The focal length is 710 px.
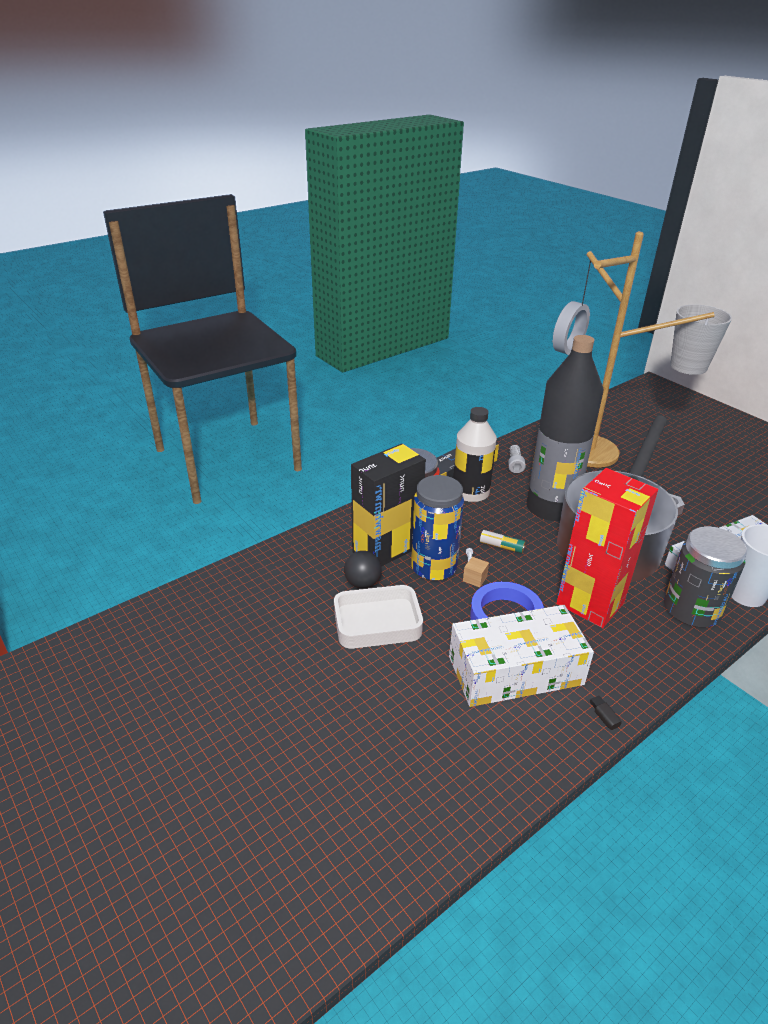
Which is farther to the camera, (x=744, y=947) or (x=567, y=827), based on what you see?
(x=567, y=827)

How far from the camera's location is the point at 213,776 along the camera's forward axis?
0.827 meters

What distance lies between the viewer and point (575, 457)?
1144 millimetres

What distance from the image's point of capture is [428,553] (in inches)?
41.77

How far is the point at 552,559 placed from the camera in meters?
1.141

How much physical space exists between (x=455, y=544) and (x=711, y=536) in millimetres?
355

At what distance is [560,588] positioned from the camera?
40.96 inches

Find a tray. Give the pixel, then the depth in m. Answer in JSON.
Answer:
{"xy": [377, 616], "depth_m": 1.031}

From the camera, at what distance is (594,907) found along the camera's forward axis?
1383 millimetres

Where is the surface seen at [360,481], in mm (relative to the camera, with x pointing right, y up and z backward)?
(-34, 44, -1041)

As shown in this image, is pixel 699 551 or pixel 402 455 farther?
pixel 402 455

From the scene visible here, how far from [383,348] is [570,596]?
2.424 m

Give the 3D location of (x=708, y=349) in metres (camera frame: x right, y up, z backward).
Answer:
(0.565, 0.283, -1.245)

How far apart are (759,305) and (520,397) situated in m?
1.621

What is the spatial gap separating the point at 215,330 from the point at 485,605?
1.718m

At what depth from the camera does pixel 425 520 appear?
3.374 feet

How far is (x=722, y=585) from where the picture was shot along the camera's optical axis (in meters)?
0.970

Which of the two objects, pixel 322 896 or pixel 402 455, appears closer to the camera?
pixel 322 896
